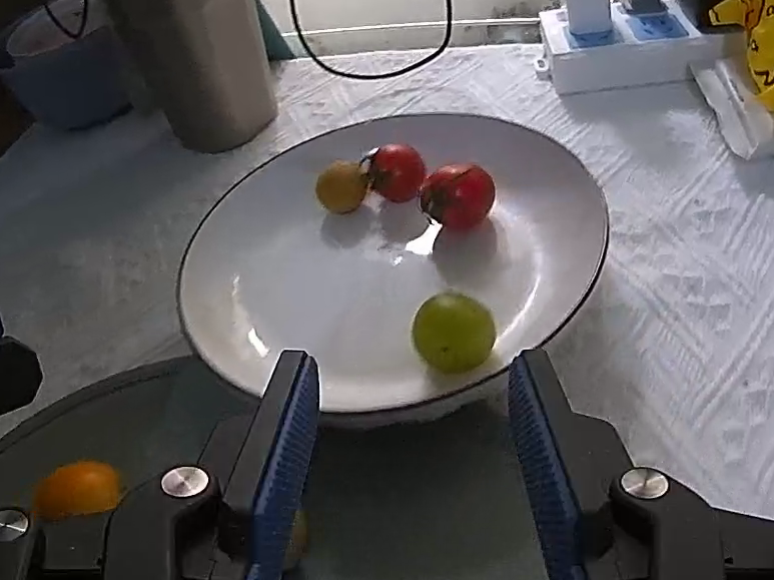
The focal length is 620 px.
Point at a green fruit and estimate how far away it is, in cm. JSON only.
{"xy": [454, 332], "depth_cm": 20.1}
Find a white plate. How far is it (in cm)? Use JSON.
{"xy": [239, 311], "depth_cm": 25.4}
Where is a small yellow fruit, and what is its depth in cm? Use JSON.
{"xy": [341, 187], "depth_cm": 29.3}
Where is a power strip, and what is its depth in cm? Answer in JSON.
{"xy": [622, 40], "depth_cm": 34.2}
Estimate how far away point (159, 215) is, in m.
0.34
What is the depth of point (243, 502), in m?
0.07
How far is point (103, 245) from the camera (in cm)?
32.6
